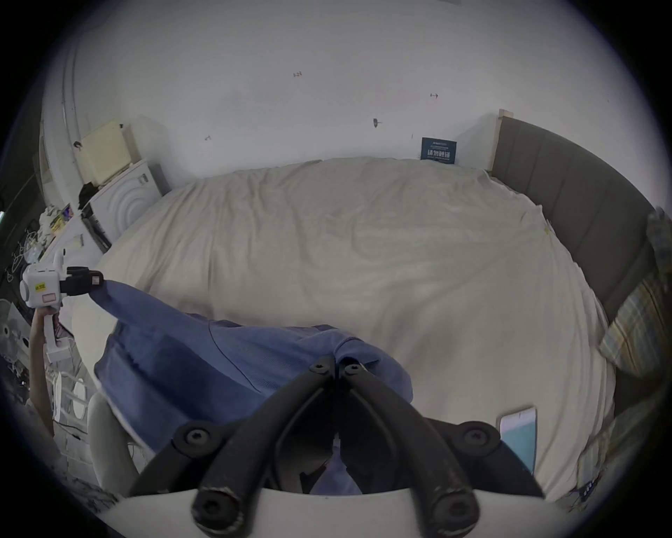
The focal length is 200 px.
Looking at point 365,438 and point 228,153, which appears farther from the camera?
point 228,153

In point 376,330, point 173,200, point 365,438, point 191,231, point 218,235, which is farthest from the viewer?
point 173,200

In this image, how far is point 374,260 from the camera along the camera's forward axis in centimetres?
36.2

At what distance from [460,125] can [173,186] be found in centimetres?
196.5

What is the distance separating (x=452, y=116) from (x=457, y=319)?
92.7 centimetres

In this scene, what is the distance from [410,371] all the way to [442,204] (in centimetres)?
43.8

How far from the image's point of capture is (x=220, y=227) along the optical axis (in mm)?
509

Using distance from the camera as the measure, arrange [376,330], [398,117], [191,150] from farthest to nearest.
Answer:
[191,150] > [398,117] > [376,330]

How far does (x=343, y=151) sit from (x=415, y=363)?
3.153 feet

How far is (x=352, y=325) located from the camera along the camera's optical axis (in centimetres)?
28.2

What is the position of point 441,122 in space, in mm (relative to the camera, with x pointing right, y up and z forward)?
(485, 672, 669)

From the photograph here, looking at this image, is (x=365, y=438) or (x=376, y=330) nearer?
(x=365, y=438)

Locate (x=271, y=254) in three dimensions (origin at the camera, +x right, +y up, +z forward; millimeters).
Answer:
(-136, 30, 405)

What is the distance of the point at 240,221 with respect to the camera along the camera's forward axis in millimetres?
519

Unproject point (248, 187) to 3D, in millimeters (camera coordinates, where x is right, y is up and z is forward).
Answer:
(-348, 325, 704)

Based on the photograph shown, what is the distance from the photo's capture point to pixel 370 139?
0.812 meters

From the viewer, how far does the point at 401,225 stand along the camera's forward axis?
1.387ft

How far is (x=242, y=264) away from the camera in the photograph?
0.394m

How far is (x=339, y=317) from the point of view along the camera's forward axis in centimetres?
29.4

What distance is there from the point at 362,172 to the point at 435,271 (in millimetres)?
523

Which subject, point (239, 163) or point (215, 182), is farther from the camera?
point (239, 163)

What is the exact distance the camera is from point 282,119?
79.3 cm

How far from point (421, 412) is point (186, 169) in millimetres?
1713
